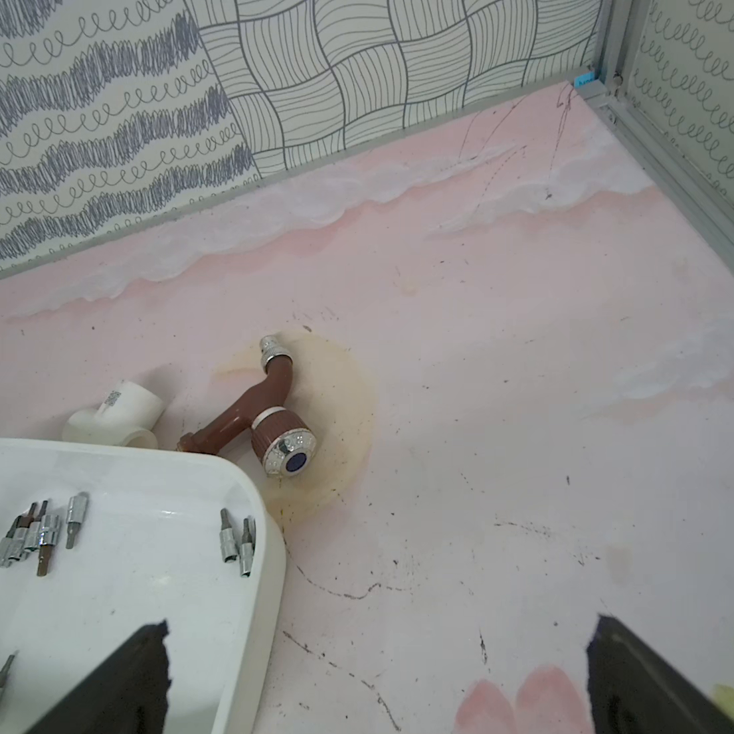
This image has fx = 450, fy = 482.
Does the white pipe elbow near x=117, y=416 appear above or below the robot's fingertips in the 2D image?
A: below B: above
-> B: above
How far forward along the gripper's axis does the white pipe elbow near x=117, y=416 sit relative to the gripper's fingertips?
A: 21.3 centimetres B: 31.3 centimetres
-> A: 21.3 centimetres
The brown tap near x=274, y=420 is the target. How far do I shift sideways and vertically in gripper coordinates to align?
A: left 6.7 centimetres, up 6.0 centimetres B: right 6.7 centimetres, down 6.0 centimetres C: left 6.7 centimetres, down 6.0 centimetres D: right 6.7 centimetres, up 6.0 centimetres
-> C: left 6.7 centimetres, down 6.0 centimetres
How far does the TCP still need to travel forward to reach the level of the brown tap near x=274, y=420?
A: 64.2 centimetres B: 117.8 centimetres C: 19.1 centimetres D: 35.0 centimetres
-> C: 19.1 centimetres
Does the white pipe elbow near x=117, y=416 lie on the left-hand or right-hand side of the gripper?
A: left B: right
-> A: left
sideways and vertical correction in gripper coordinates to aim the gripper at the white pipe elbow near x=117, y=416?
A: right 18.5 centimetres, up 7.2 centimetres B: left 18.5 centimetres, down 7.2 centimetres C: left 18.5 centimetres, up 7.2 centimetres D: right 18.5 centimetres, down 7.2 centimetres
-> B: left 18.5 centimetres, down 7.2 centimetres
